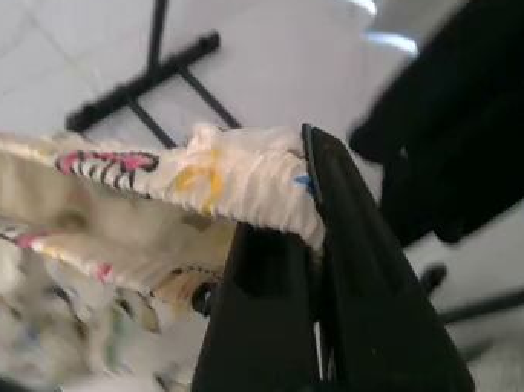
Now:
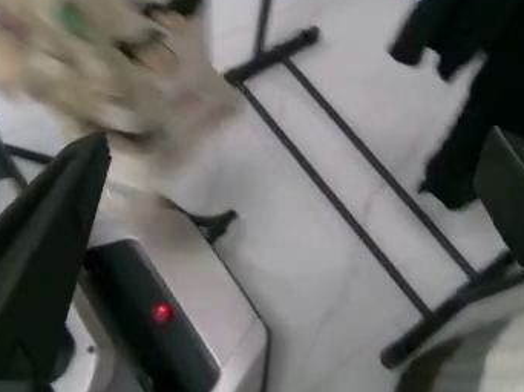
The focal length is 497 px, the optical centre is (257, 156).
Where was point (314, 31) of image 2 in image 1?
[214, 36]
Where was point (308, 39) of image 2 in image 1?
[207, 46]
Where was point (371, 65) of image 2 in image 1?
[281, 71]
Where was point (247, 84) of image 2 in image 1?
[141, 102]
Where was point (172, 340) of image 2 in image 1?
out of view
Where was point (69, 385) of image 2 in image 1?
out of view
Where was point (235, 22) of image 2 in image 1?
[122, 27]
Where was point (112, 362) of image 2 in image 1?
out of view
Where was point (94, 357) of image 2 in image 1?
out of view
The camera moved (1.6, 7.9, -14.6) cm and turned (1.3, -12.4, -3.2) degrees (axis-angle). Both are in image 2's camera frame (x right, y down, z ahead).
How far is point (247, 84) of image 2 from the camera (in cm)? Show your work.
Same point in image 1: (141, 102)
Lens distortion: small
Corrected for the turn = (141, 102) rotated by (-1.3, 12.4, 3.2) degrees = (253, 111)
Disparity in y = 111 − 84 = 27 px
Pixels from centre = 111 − 156 = -45 px
Depth = (focal length × move down − pixels from centre × move ahead) ÷ disparity = (497 × 7.9 − (-45) × (-14.6)) ÷ 27 = (3926.3 − 657) ÷ 27 = 3269.3 ÷ 27 = 121.1 cm
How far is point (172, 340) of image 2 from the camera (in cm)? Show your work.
Same point in image 1: out of view, so can't triangulate
Depth by eye ≈ 71.7 cm
